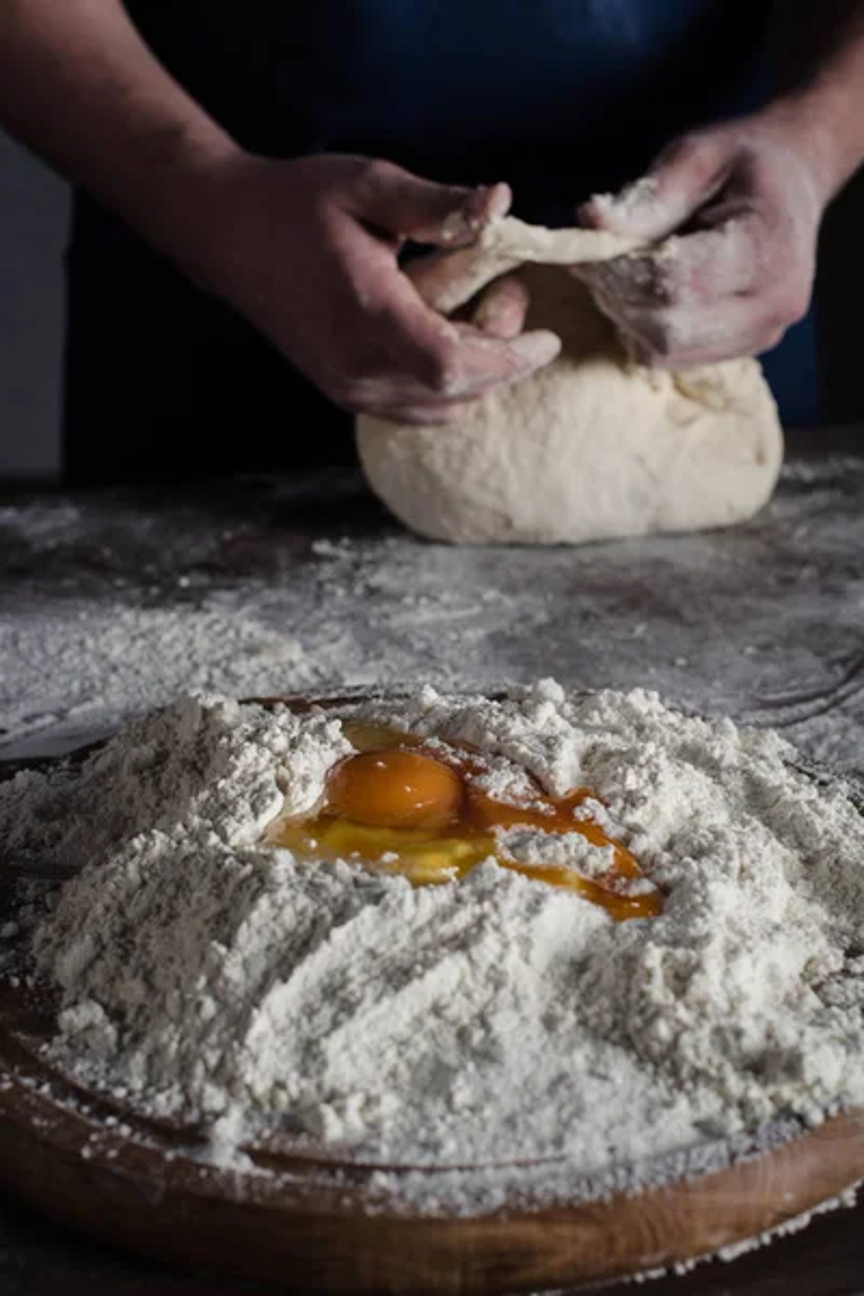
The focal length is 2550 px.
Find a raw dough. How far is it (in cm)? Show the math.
Position in the image: (577, 426)
Endpoints: (361, 417), (780, 435)
Apparent size = √((780 − 361)² + (435 − 417)²) = 419 px
Real size ≈ 22.0 cm
Depth = focal length × real size ÷ apparent size = 2550 × 22.0 ÷ 419 = 133.9 cm
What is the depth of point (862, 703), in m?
1.151
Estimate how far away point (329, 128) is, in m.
1.423
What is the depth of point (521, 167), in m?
1.427
